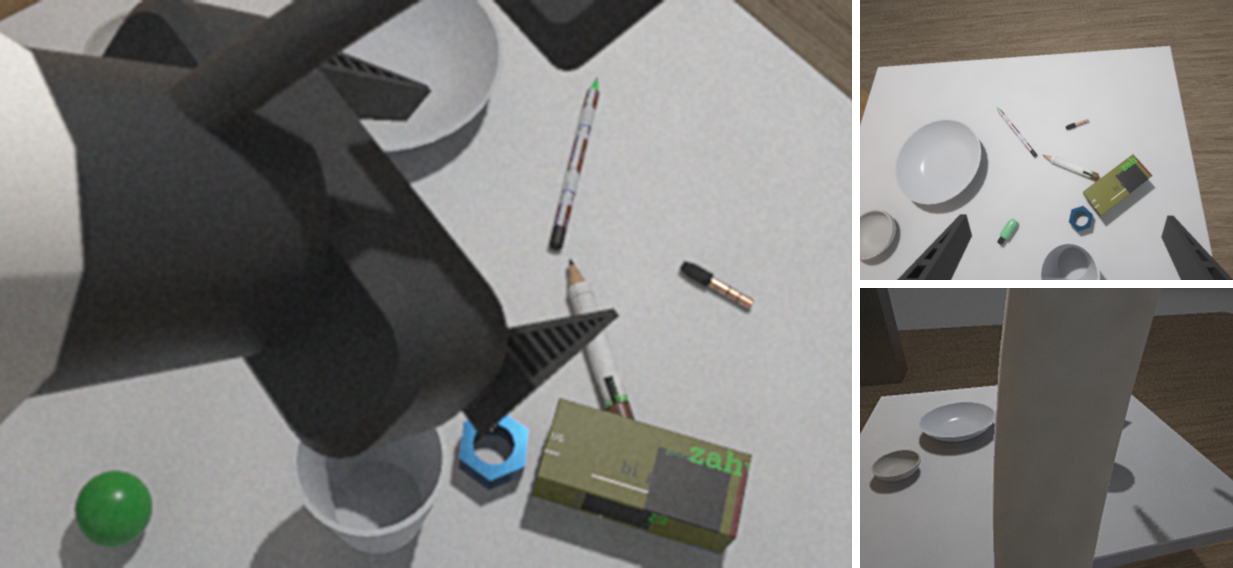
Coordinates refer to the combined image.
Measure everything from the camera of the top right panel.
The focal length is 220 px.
depth of the cup near (1069, 275)
[m] Answer in JSON.
Answer:
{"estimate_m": 0.342}
Does the pen near (1017, 133) appear closer to the camera than the box near (1116, 184) in this picture? Answer in JSON.
Answer:
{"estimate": false}
Ranking the bowl near (937, 161) and the marker near (1072, 167) by distance from the camera, which comes out farther? Answer in JSON.
Answer:
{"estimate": "bowl"}
The plug near (1007, 231) — depth (m)? Answer in JSON.
Answer:
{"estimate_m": 0.374}
If I'm looking through this camera, how far away is the surface at (1048, 210) (m)? Answer in JSON.
Answer:
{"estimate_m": 0.392}
So how far away from us is the nut near (1071, 218) in this picture (m)? Answer in JSON.
Answer:
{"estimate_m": 0.359}
